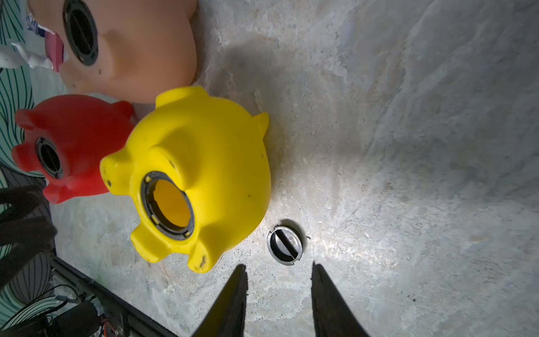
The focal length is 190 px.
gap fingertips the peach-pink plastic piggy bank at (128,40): 17.9 centimeters
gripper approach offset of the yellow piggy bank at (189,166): 2.8 centimeters
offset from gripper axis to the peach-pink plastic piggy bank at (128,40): 10.9 centimeters to the left and 10.3 centimeters up
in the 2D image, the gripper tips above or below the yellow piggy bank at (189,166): below
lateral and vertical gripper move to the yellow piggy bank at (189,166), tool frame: 4.6 centimeters to the left and 4.2 centimeters up
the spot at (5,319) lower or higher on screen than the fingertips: lower
